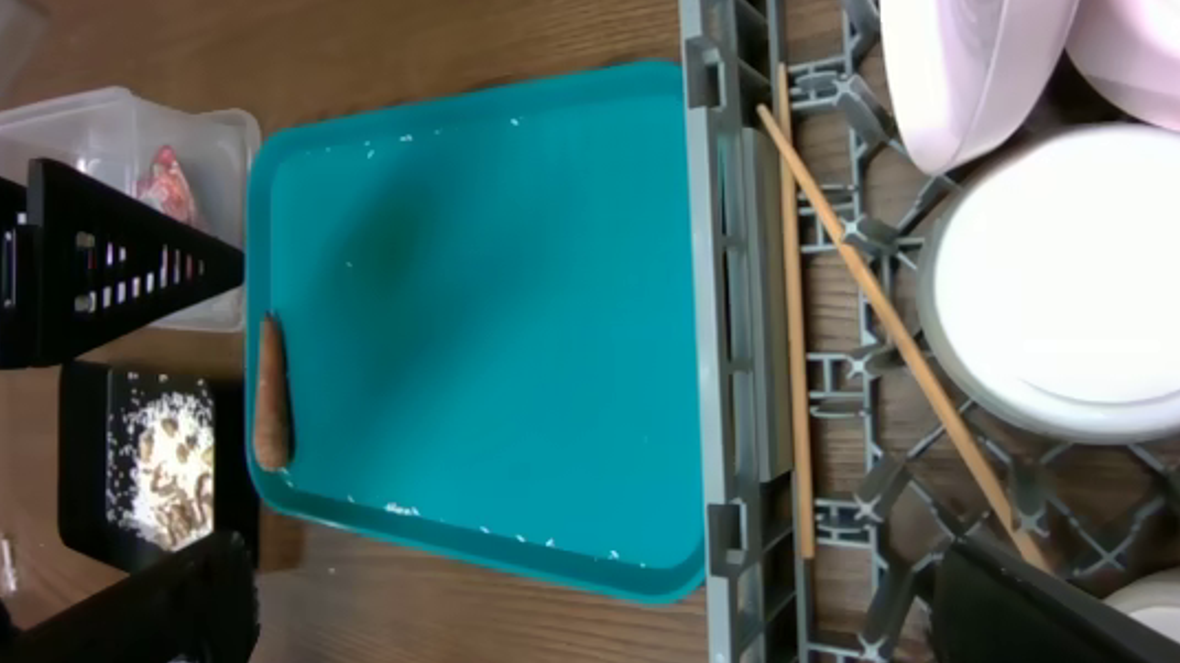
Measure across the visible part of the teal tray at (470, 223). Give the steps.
True size: about 30.3 cm
Opposite edges: (462, 96), (479, 562)
Size in the image = sqrt((479 - 462)^2 + (562 - 96)^2) = 466 px
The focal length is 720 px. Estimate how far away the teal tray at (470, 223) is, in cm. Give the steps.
Distance from the camera = focal length * true size / size in the image = 720 * 30.3 / 466 = 46.8 cm
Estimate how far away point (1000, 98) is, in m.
0.205
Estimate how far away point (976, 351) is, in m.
0.244
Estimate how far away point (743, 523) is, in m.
0.301
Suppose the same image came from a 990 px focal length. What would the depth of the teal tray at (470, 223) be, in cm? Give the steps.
Distance from the camera = focal length * true size / size in the image = 990 * 30.3 / 466 = 64.4 cm
